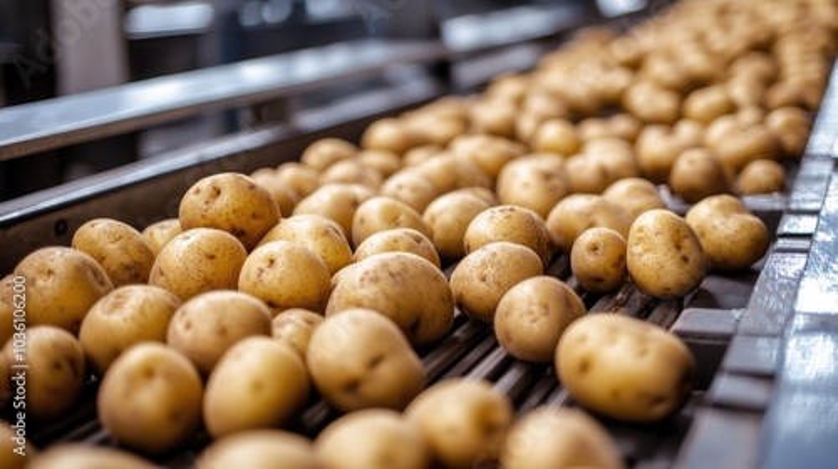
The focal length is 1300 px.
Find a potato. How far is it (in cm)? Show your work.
Pixel: (624, 367)
Endpoints: (557, 347), (691, 389)
Apparent size = √((691 - 557)² + (389 - 347)²) = 140 px
Actual size ≈ 8.5 cm
Depth = focal length · actual size / apparent size = 1300 · 8.5 / 140 = 78.9 cm
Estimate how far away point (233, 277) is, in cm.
96.7
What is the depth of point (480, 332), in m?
0.98
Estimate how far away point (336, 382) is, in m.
0.79
